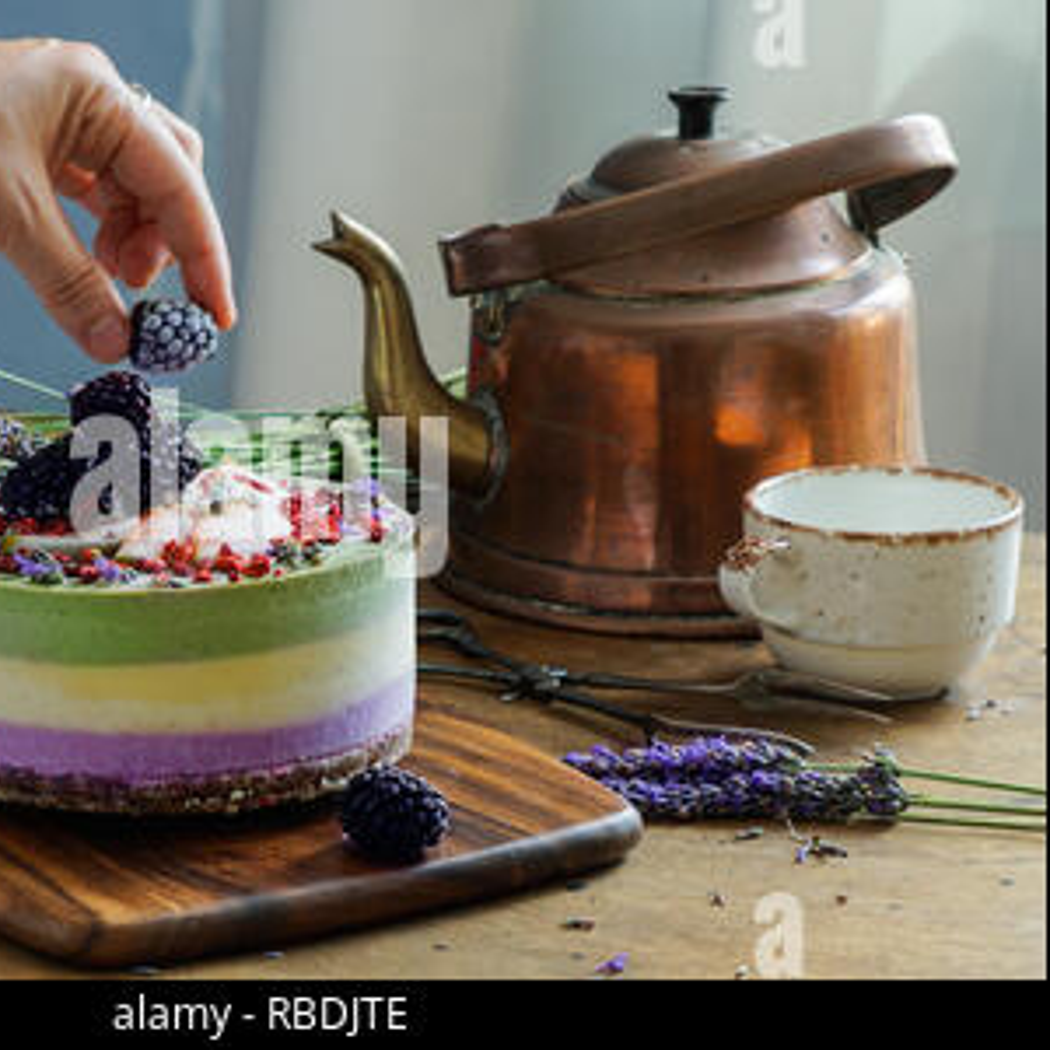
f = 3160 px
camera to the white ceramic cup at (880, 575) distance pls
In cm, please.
Roughly 90.9 centimeters.
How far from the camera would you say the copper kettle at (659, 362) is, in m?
Roughly 0.997 meters.
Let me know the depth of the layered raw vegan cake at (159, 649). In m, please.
Roughly 0.808 meters.
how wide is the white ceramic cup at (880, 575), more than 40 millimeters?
Yes.
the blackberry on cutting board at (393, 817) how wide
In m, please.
Roughly 0.023 meters.
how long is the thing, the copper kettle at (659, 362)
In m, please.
Roughly 0.214 meters.
